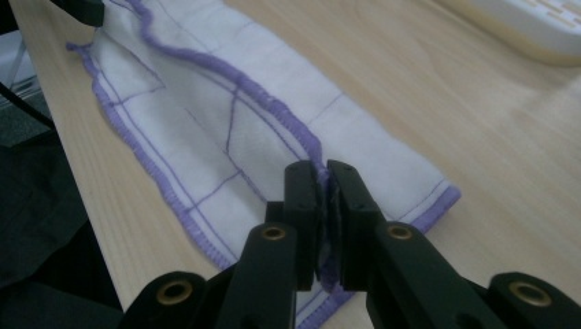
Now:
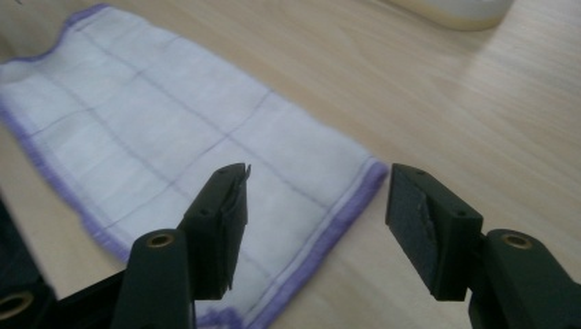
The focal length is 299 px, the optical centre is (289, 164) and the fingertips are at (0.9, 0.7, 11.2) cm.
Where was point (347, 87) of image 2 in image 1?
[420, 103]
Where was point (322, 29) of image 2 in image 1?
[398, 38]
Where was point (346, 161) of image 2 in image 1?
[417, 178]
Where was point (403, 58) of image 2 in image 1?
[481, 83]
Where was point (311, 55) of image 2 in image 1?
[386, 64]
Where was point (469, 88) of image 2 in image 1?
[548, 126]
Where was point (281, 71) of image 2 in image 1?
[354, 76]
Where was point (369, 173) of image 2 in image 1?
[444, 194]
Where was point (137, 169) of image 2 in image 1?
[209, 151]
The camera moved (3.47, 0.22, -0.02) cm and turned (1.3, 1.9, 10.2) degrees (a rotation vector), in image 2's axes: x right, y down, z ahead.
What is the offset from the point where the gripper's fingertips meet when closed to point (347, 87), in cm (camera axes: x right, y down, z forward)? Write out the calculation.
Match in image 1: (420, 103)
Lens distortion: small
With the camera's turn undone = (420, 103) rotated by (-1.3, -1.9, -10.2) degrees = (396, 90)
Parallax in x = 396 - 347 = 49 px
Pixels from centre = 396 - 289 = 107 px
Depth = (focal length * move right - pixels from centre * move ahead) / parallax = (299 * 3.47 - 107 * (-0.02)) / 49 = (1037.53 - (-2.14)) / 49 = 1039.67 / 49 = 21.2 cm
Right of the camera = (x - centre x) * depth / focal length = (347 - 289) * 21.2 / 299 = 4.1 cm
Down from the camera = (y - centre y) * depth / focal length = (87 - 164) * 21.2 / 299 = -5.5 cm
From the fingertips = (right, down, depth) - fingertips = (4.1, -5.5, 21.2) - (0.9, 0.7, 11.2) = (3.2, -6.2, 10.0) cm
Between the fingers? no
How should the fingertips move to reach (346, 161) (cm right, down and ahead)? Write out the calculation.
Match in image 1: (417, 178)
Lens distortion: small
With the camera's turn undone = (417, 178) rotated by (-1.3, -1.9, -10.2) degrees = (407, 163)
Parallax in x = 407 - 346 = 61 px
Pixels from centre = 407 - 289 = 118 px
Depth = (focal length * move right - pixels from centre * move ahead) / parallax = (299 * 3.47 - 118 * (-0.02)) / 61 = (1037.53 - (-2.36)) / 61 = 1039.89 / 61 = 17.0 cm
Right of the camera = (x - centre x) * depth / focal length = (346 - 289) * 17.0 / 299 = 3.2 cm
Down from the camera = (y - centre y) * depth / focal length = (161 - 164) * 17.0 / 299 = -0.2 cm
From the fingertips = (right, down, depth) - fingertips = (3.2, -0.2, 17.0) - (0.9, 0.7, 11.2) = (2.3, -0.9, 5.8) cm
Between the fingers? no
